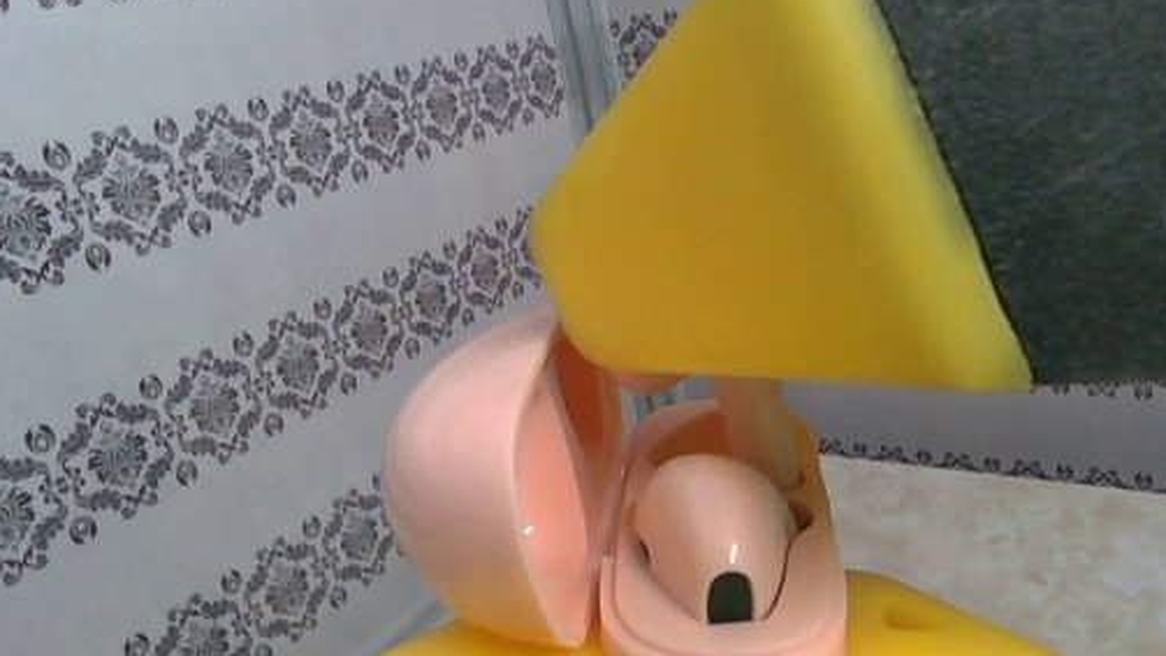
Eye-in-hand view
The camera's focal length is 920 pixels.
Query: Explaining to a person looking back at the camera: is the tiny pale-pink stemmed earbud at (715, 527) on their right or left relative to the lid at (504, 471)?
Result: left
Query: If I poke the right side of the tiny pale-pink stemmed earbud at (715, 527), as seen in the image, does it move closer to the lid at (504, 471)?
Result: yes
